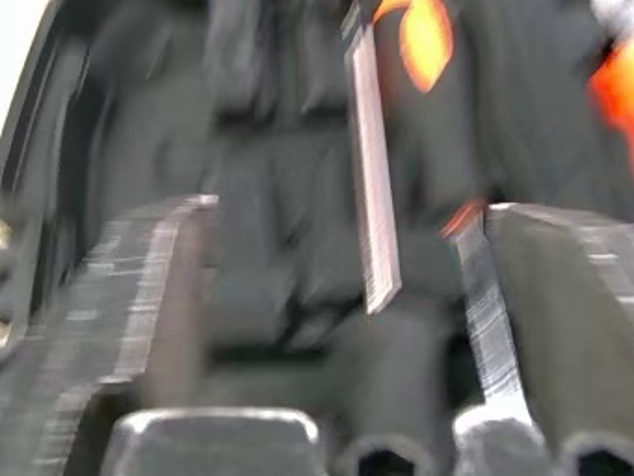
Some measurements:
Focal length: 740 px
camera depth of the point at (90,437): 2.4 inches
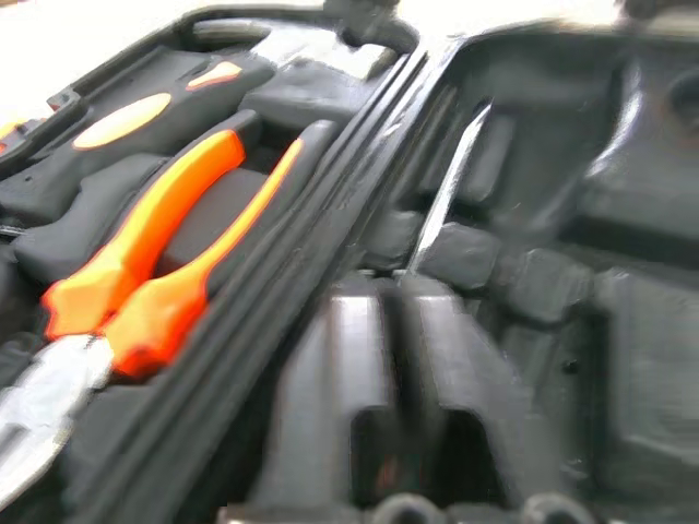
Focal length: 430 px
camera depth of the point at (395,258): 4.3 inches
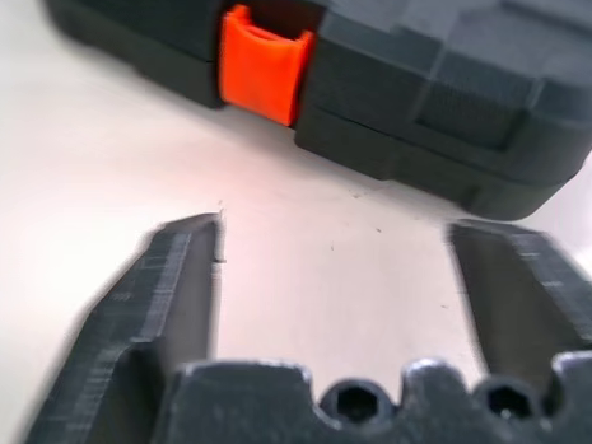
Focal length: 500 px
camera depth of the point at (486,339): 3.7 inches
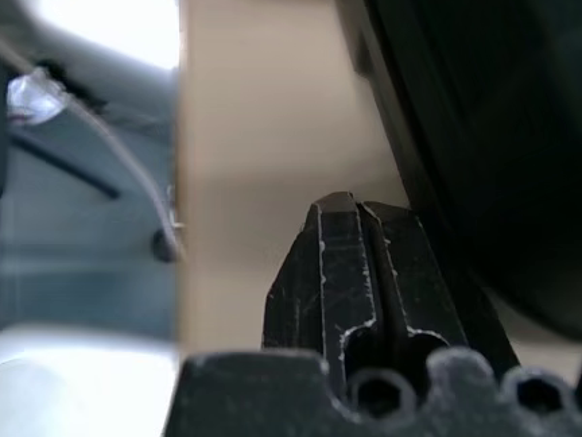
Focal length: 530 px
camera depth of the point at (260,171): 4.2 inches
